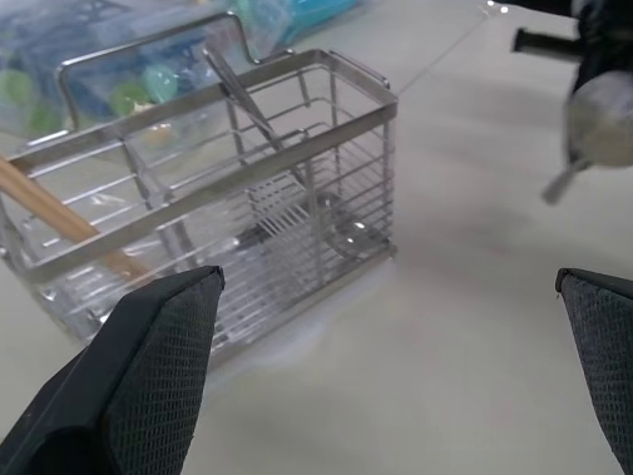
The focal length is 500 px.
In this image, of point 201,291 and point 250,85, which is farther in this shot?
point 250,85

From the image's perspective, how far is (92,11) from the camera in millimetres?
548

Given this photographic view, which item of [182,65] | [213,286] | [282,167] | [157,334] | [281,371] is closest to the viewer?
[157,334]

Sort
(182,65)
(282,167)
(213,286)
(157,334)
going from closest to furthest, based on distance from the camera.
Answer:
(157,334), (213,286), (282,167), (182,65)

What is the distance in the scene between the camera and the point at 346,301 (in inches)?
13.33

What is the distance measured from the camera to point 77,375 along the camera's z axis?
6.3 centimetres

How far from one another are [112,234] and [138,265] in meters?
0.044

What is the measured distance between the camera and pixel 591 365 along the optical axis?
8.8 cm

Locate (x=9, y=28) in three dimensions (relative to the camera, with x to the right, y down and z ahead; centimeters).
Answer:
(-31.4, -21.5, 52.8)

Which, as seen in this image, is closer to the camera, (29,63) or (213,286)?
(213,286)

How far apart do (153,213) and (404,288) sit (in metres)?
0.185

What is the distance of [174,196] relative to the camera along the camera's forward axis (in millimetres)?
221

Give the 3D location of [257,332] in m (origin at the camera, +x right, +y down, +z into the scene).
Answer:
(-0.037, 0.061, 0.320)

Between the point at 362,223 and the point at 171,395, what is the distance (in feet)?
0.881

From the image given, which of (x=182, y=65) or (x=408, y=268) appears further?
(x=182, y=65)

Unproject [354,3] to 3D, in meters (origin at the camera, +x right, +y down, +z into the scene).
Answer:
(0.050, -0.312, 0.663)

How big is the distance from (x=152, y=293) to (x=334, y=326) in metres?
0.252

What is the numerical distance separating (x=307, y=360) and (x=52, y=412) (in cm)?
25.7

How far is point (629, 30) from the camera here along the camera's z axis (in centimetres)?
25.2

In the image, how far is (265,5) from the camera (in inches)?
20.69

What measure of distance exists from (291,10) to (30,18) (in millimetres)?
270

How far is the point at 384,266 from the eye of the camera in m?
0.355

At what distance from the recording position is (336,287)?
339 mm
